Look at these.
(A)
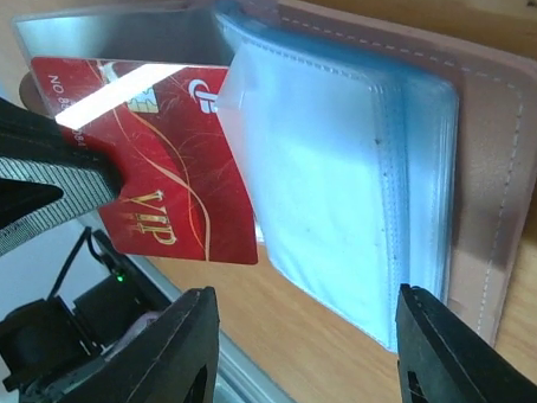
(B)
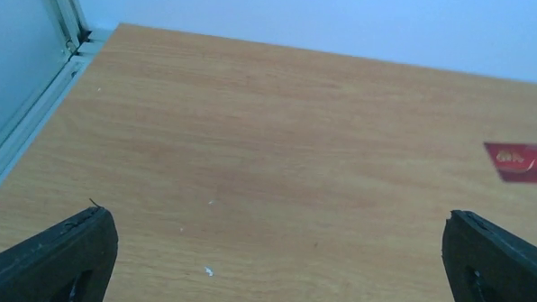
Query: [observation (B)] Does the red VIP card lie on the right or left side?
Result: right
